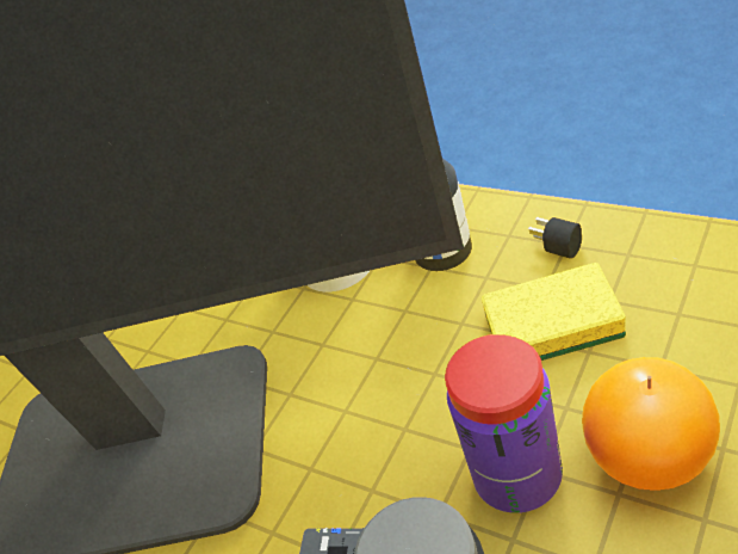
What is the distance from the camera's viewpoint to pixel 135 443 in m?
0.606

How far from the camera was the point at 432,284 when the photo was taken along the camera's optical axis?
2.152ft

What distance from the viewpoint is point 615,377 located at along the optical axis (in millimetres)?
458

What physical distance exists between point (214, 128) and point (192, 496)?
285 mm

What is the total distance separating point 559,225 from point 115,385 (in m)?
0.366

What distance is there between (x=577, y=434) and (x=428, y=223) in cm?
18.8

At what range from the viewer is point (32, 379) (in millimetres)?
549

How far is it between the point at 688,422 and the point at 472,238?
0.970 feet

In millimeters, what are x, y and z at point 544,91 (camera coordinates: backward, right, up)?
(-2167, 500, 528)

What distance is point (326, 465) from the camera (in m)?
0.556

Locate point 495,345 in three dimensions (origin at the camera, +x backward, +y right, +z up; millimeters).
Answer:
(-439, 74, -40)

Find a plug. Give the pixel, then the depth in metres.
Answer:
[559,237], 0.618 metres

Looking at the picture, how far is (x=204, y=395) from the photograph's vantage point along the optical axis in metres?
0.622

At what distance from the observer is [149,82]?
1.261 feet

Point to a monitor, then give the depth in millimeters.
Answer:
(157, 204), 436 millimeters

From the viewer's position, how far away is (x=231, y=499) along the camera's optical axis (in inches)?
21.46
